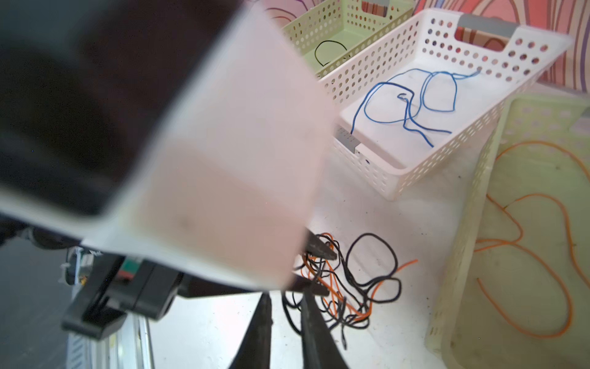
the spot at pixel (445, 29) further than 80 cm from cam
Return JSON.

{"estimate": false}

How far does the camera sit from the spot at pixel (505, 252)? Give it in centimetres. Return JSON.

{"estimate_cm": 23.3}

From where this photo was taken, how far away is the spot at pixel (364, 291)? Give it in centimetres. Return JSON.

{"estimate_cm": 25.4}

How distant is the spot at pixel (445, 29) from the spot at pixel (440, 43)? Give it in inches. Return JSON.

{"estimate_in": 0.8}

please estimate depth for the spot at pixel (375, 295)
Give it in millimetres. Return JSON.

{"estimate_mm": 249}

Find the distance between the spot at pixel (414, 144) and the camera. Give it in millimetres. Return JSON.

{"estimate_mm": 331}

